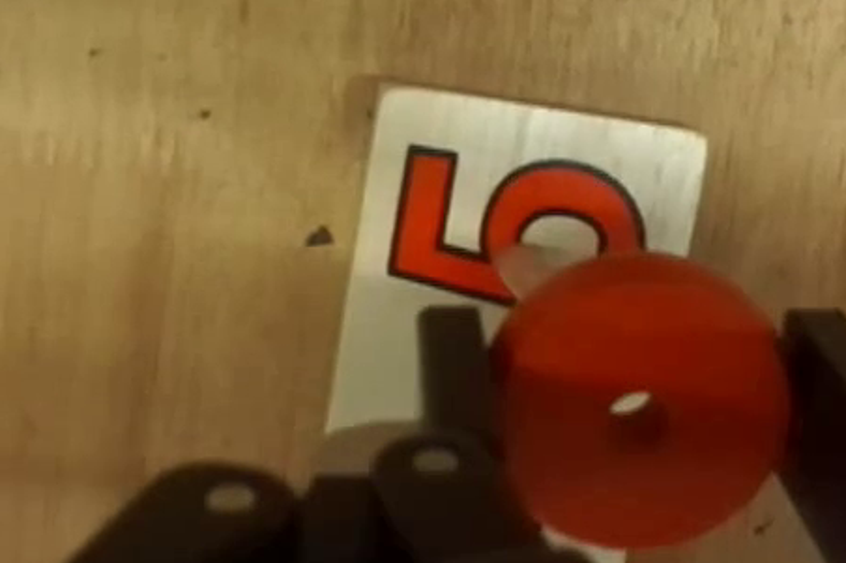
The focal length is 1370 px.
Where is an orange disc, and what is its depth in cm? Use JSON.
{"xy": [646, 401], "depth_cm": 16.2}
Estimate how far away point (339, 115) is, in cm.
22.5
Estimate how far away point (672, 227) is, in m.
0.23
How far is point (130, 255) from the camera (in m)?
0.23
